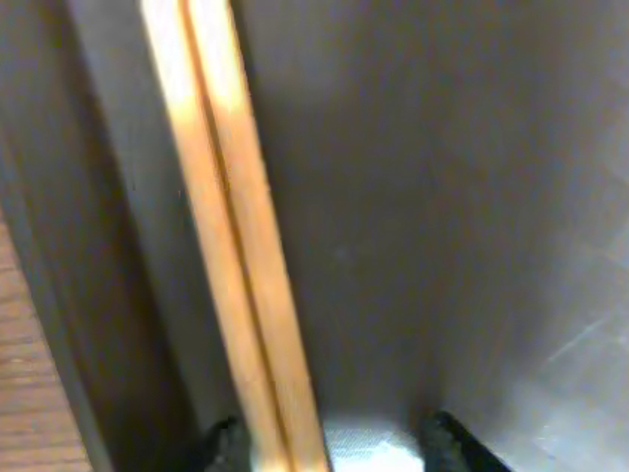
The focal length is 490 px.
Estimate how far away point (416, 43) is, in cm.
8.1
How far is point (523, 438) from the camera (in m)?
0.096
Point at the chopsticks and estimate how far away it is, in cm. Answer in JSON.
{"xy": [237, 237], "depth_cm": 8.5}
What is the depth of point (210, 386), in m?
0.093
